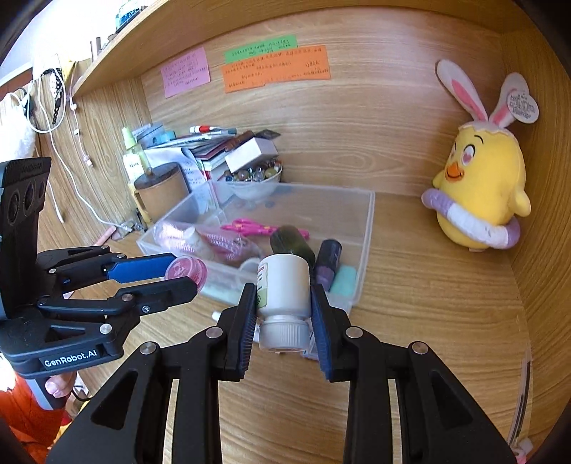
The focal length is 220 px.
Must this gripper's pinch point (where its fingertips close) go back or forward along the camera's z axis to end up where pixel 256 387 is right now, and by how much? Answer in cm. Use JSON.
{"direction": "forward", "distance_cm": 3.6}

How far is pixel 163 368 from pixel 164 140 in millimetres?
537

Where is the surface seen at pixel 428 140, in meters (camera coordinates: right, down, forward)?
(0.247, -0.163, 0.283)

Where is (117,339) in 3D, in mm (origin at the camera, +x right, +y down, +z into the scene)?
(-78, 49, 76)

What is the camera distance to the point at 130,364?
5.4 centimetres

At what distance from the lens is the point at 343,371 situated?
0.065 m

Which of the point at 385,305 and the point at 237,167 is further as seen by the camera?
the point at 237,167

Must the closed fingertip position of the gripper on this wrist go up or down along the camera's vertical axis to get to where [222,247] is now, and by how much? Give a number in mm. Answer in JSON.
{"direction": "up", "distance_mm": 26}

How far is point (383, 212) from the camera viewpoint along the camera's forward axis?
334 millimetres

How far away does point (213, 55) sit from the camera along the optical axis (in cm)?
31.2

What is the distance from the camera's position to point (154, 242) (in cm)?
24.7

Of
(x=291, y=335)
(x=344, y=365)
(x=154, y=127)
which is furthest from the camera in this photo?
(x=154, y=127)

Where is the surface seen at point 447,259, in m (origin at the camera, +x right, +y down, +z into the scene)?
(0.223, 0.029, 0.234)

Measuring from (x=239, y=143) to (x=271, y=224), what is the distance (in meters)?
0.151

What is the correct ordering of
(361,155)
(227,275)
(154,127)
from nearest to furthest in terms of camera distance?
1. (227,275)
2. (361,155)
3. (154,127)

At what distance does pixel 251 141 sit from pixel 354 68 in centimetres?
21.5

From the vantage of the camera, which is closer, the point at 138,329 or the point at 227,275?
the point at 227,275

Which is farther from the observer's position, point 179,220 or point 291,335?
point 179,220

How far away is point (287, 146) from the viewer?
15.70 inches

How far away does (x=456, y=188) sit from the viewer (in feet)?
0.670

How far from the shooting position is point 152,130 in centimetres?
42.2

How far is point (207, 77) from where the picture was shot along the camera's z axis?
1.146 ft

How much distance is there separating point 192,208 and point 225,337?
0.915ft

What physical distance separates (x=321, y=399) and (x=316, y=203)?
0.231 meters

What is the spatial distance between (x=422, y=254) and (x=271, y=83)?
370 millimetres

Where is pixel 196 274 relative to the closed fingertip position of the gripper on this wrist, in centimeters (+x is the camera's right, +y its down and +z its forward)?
(-6.0, -1.1, 1.6)

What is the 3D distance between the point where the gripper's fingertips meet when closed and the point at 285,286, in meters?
0.026
